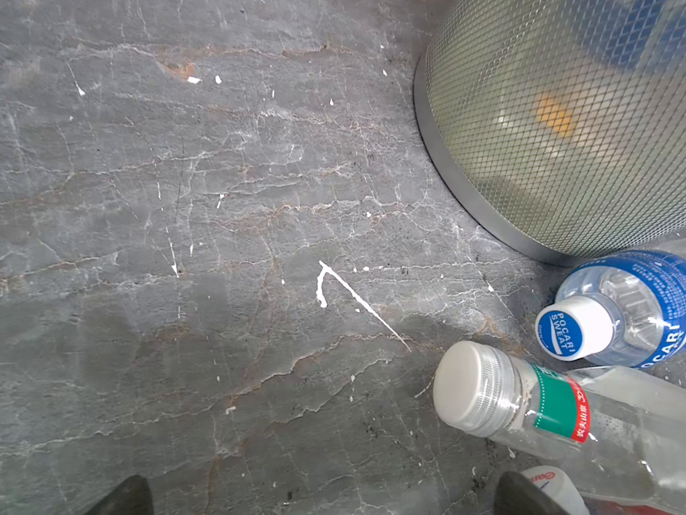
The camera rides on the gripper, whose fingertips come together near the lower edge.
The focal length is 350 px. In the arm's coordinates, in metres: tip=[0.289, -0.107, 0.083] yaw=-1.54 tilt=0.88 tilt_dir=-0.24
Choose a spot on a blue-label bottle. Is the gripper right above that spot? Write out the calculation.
Blue-label bottle: at (649, 305)
Spot straight below the gripper: (272, 480)
Gap right in the image ≈ 0.185 m
Gap up in the image ≈ 0.075 m
Image right, in the arm's axes = (cos(yaw), sin(yaw)) = (cos(-1.54), sin(-1.54)) = (0.031, -1.000)
Image up, in the arm's axes = (-sin(yaw), cos(yaw)) = (1.000, 0.031)
Move = gap right · image right + gap up · image up = 0.185 · (0.031, -1.000) + 0.075 · (1.000, 0.031) = (0.081, -0.183) m
New position = tip + move = (0.289, -0.107) + (0.081, -0.183) = (0.370, -0.290) m
Length of the move = √(0.081² + (-0.183)²) = 0.200 m
Lined up (within 0.02 m)? 0.200 ≥ 0.02, so no
